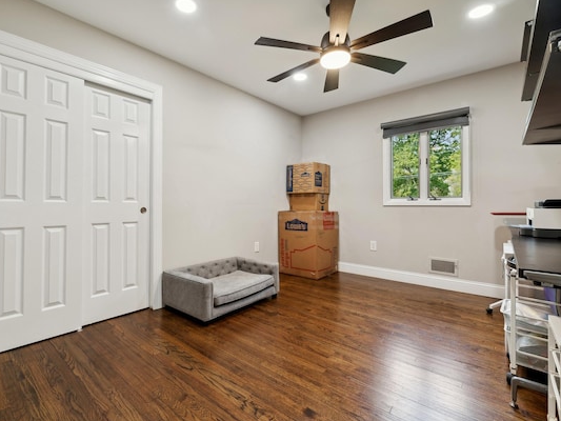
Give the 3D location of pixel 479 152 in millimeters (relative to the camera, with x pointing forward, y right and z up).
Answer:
(3442, 2303, 682)

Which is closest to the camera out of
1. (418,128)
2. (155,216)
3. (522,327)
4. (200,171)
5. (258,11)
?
(522,327)

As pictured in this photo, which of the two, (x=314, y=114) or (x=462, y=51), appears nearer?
(x=462, y=51)

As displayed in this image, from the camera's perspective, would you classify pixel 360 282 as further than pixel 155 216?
Yes

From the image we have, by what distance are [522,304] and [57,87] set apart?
372cm

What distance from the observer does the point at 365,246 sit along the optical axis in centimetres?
425

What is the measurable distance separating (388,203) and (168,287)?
10.1 ft

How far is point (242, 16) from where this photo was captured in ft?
7.44

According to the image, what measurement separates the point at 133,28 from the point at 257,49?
114cm

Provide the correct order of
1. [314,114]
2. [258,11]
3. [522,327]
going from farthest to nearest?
1. [314,114]
2. [258,11]
3. [522,327]

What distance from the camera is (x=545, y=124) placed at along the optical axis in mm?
1375

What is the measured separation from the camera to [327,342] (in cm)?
215

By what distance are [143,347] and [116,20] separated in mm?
2642

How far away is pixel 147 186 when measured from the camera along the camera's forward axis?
8.79 ft

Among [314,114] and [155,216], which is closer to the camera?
[155,216]

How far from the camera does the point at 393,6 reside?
223 cm

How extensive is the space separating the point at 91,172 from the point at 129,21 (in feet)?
4.30

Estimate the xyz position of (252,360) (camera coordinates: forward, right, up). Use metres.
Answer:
(1.86, -0.20, -1.02)

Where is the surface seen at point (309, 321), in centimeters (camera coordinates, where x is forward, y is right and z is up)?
(253, 26, -100)

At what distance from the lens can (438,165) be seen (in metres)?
3.75

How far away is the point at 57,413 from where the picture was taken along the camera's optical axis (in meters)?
1.31

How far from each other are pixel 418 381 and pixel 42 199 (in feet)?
9.43

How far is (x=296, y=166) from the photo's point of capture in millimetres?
4373
